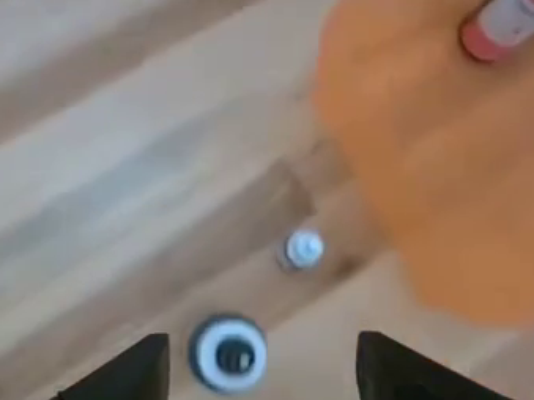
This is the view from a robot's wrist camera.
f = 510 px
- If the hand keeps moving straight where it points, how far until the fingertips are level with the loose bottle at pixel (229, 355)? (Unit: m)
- I'd say 0.081 meters.
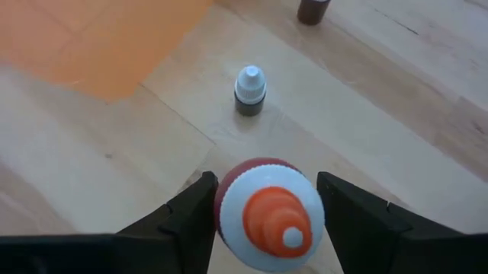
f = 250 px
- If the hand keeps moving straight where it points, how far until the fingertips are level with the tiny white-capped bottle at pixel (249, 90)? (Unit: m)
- I'd say 0.035 meters.
